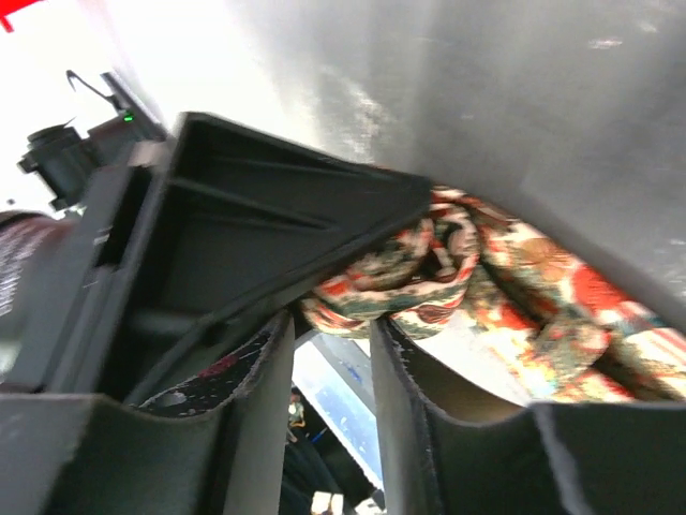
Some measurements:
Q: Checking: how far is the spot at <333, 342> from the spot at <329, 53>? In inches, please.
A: 11.3 in.
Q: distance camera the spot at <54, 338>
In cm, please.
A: 9.8 cm.
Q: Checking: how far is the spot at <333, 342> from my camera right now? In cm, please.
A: 39.1 cm.
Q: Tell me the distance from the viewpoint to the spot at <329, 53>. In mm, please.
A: 147 mm.
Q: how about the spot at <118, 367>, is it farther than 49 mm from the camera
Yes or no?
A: Yes.
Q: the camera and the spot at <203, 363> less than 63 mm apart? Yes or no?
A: No.
